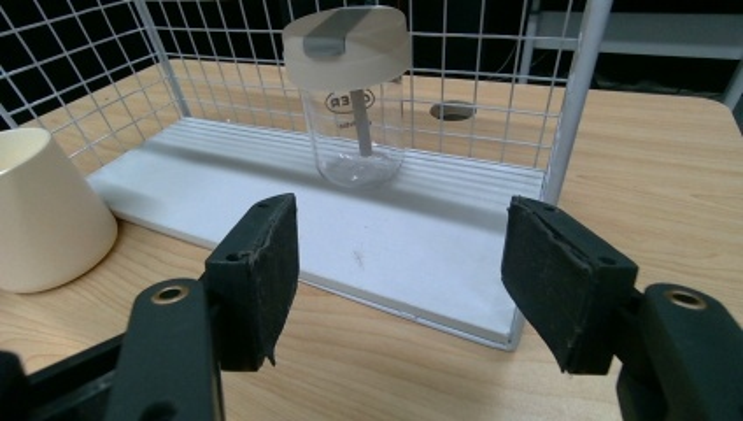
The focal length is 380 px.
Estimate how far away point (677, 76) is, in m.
1.841
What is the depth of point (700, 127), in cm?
34.2
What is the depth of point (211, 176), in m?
0.333
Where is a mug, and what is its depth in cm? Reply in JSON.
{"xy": [44, 218], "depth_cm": 24.4}
